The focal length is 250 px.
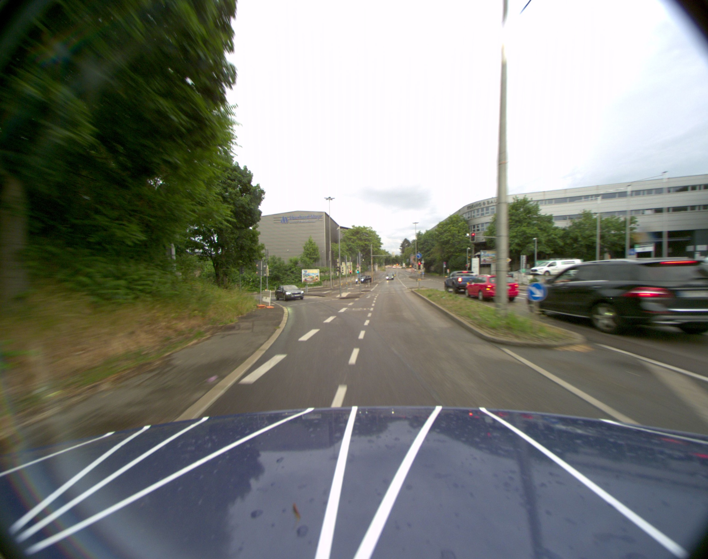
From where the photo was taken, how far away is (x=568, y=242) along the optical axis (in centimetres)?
4601

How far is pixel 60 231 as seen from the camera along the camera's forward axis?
7.11 metres

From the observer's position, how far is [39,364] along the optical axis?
12.0 ft

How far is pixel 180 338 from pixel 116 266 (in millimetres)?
2729

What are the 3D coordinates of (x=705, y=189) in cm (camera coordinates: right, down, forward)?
(6141, -1622, 4356)

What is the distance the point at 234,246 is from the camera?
866 inches

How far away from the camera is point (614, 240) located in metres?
42.1

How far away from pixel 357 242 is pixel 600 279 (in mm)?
60482

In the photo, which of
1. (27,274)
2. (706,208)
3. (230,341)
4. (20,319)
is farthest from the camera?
(706,208)

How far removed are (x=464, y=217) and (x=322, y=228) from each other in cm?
3429

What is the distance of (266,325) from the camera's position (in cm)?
971

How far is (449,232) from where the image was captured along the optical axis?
194ft

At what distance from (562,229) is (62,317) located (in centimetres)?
6024

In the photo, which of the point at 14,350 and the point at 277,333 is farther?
the point at 277,333

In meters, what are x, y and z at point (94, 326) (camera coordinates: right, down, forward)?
(-4.95, 0.84, 4.71)

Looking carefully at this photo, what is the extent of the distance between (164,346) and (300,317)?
252 inches

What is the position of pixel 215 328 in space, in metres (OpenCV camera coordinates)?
(-5.06, 1.68, 9.00)

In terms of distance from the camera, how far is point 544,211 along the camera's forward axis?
51243mm

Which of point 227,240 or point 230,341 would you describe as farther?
point 227,240

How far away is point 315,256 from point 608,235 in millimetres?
53204

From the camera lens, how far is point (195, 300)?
870cm

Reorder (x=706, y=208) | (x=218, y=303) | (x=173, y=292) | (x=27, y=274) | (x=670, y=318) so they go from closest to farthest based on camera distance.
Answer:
(x=27, y=274)
(x=670, y=318)
(x=173, y=292)
(x=218, y=303)
(x=706, y=208)

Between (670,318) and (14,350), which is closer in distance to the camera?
(14,350)
